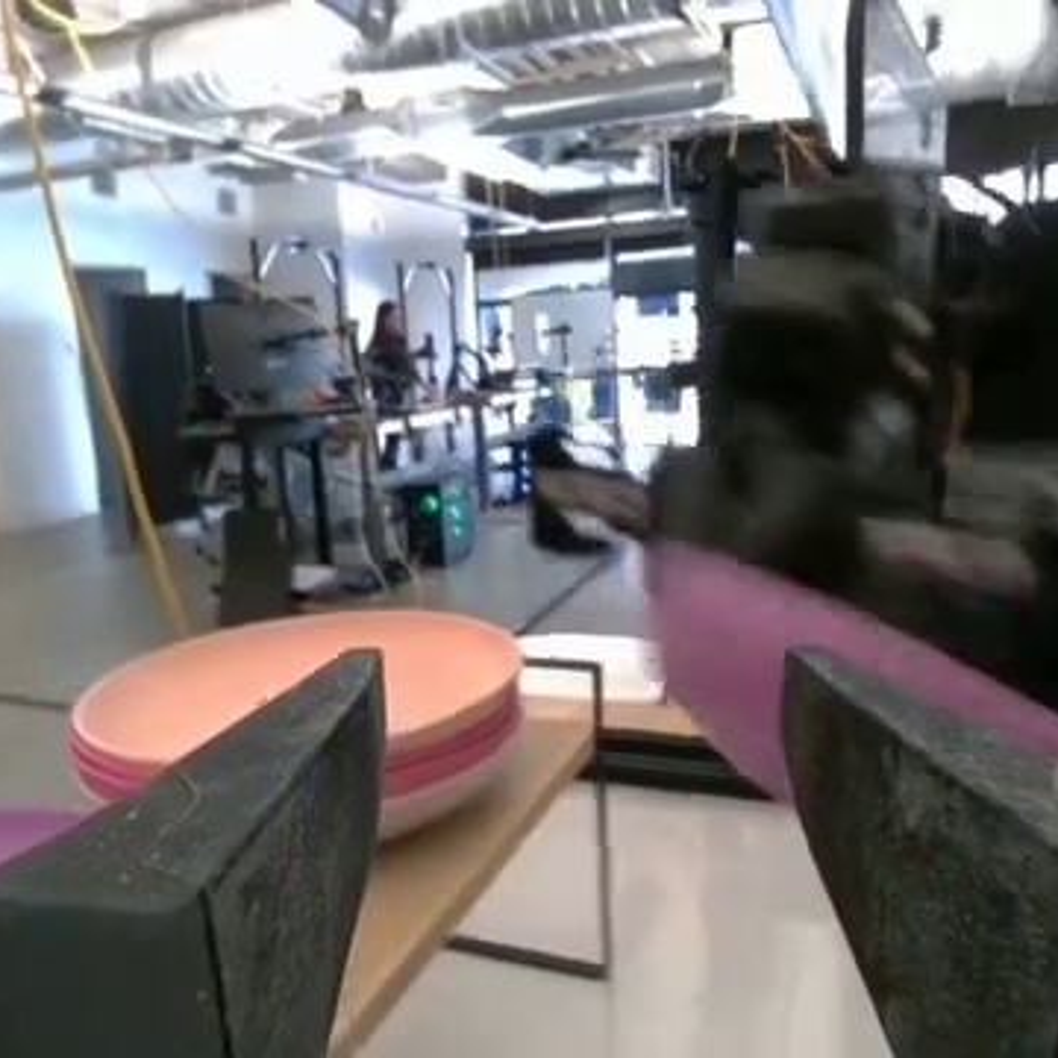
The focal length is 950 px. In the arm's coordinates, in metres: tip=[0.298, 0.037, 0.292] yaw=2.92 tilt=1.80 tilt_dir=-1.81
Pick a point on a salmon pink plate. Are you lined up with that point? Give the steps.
Salmon pink plate: at (180, 695)
Going straight down, the gripper lands: below the picture
Gap right in the picture ≈ -0.170 m
Gap up in the picture ≈ 0.331 m
Picture right, in the arm's axes = (cos(yaw), sin(yaw)) = (cos(2.92), sin(2.92)) = (-0.976, 0.220)
Picture up, in the arm's axes = (-sin(yaw), cos(yaw)) = (-0.220, -0.976)
Move = gap right × picture right + gap up × picture up = -0.170 × (-0.976, 0.220) + 0.331 × (-0.220, -0.976) = (0.093, -0.360) m
Goal = tip + move = (0.298, 0.037) + (0.093, -0.360) = (0.391, -0.323) m
Distance to move = √(0.093² + (-0.360)²) = 0.372 m
Lined up (within 0.02 m)? 0.372 ≥ 0.02, so no
